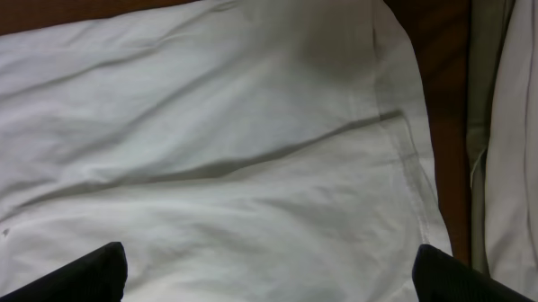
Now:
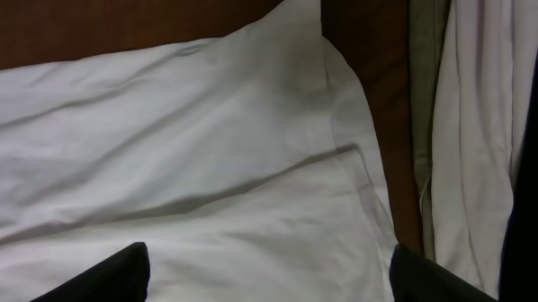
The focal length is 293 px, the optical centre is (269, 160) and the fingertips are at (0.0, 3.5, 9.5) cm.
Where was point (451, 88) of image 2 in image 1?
[521, 47]
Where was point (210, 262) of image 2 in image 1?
[242, 228]
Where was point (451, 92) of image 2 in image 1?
[520, 52]
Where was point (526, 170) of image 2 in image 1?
out of view
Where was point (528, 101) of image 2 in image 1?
out of view
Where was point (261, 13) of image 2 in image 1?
out of view
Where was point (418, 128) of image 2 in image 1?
[476, 94]
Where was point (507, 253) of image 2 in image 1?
out of view
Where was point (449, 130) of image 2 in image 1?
[514, 96]
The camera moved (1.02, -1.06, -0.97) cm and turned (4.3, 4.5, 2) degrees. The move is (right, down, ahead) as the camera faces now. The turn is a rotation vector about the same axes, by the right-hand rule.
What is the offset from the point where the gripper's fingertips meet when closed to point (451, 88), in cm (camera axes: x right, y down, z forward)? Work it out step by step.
Match in image 1: (521, 47)
Lens distortion: small
With the camera's turn undone = (521, 47) rotated by (-4.3, -4.5, -2) degrees = (475, 70)
Shift in x = 475 - 451 = 24 px
Pixels from centre = 475 - 269 = 206 px
Depth = (focal length · move right - pixels from centre · move ahead) / shift = (293 · 1.02 - 206 · (-0.97)) / 24 = (298.86 - (-199.82)) / 24 = 498.68 / 24 = 20.8 cm
Right of the camera ≈ 13.1 cm
Down from the camera ≈ -5.2 cm
From the fingertips = (right, down, depth) - fingertips = (13.1, -5.2, 20.8) - (0.0, 3.5, 9.5) = (13.1, -8.7, 11.3) cm
Is that point where the fingertips would close? no
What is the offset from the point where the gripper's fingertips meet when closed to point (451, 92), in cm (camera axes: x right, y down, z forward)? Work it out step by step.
Match in image 1: (520, 52)
Lens distortion: small
With the camera's turn undone = (520, 52) rotated by (-4.3, -4.5, -2) degrees = (474, 74)
Shift in x = 474 - 451 = 23 px
Pixels from centre = 474 - 269 = 205 px
Depth = (focal length · move right - pixels from centre · move ahead) / shift = (293 · 1.02 - 205 · (-0.97)) / 23 = (298.86 - (-198.85)) / 23 = 497.71 / 23 = 21.6 cm
Right of the camera ≈ 13.6 cm
Down from the camera ≈ -5.1 cm
From the fingertips = (right, down, depth) - fingertips = (13.6, -5.1, 21.6) - (0.0, 3.5, 9.5) = (13.6, -8.6, 12.1) cm
Is that point where the fingertips would close? no
